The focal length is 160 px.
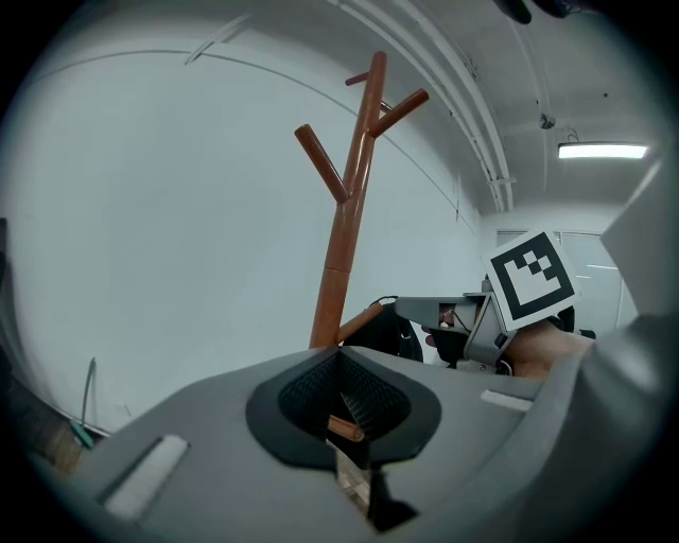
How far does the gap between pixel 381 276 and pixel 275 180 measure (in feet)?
2.272

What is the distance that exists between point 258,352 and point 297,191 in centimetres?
65.3

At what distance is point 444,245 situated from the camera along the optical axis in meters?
1.319

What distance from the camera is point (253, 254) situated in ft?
1.704

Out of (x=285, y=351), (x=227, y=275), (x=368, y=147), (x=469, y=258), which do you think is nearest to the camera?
(x=368, y=147)

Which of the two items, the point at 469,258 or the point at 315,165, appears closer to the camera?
the point at 315,165

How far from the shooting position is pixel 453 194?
1.442 meters

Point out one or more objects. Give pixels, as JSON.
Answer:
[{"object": "bag", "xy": [385, 330]}]

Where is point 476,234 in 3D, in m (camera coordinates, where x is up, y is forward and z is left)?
(0.552, 2.042, -2.152)

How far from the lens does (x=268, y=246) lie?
0.548 metres

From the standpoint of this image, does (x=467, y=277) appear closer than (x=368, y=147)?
No

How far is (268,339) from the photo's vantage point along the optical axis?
1.869ft

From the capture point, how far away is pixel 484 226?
2.182m

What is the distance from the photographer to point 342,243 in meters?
0.171

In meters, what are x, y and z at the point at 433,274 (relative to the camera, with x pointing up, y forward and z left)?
(-0.036, 1.236, -0.785)

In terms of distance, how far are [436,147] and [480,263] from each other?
201.3 cm

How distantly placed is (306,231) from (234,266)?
0.965 feet

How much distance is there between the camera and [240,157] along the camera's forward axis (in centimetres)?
44.8
